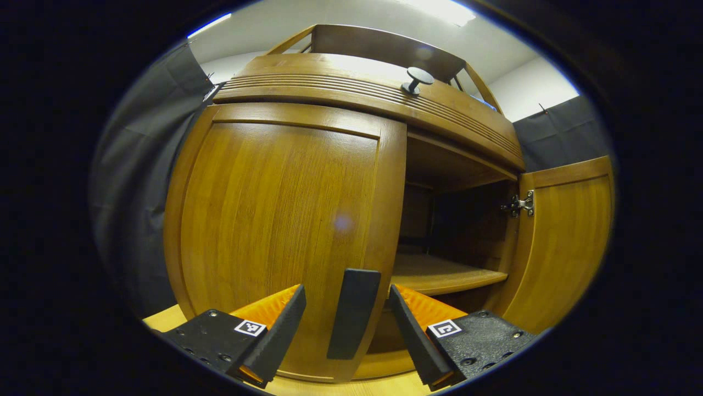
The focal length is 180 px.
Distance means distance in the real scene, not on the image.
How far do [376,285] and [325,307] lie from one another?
0.218ft

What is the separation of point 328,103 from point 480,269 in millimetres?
449

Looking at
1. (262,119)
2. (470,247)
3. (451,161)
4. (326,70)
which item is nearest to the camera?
(262,119)

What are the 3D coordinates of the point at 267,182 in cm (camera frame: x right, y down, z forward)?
(-8.0, -2.1, 15.8)

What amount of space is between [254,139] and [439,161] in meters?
0.287

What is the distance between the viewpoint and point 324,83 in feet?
0.604

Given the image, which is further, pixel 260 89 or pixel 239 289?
pixel 260 89

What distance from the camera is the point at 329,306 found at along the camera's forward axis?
0.153 meters

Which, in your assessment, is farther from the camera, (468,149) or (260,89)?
(468,149)

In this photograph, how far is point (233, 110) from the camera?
0.522 ft

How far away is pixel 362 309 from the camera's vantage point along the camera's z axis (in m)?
0.131

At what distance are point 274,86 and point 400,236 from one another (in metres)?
0.569

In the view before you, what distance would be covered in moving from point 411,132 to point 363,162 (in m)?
0.092

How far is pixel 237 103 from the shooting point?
0.163 meters

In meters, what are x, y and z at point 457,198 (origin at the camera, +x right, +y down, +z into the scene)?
(0.318, -0.011, 0.452)

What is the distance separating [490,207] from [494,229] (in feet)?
0.200

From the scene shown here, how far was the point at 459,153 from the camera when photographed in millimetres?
215

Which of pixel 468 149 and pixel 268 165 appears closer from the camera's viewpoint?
pixel 268 165

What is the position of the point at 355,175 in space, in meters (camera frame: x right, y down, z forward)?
(0.005, -0.030, 0.173)

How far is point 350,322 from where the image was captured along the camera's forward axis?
12.9 cm

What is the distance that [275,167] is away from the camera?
0.529 ft

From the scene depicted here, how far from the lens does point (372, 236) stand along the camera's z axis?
0.167 metres

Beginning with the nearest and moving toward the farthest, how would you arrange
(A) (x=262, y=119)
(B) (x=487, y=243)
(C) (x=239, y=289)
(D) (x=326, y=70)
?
(C) (x=239, y=289) → (A) (x=262, y=119) → (D) (x=326, y=70) → (B) (x=487, y=243)
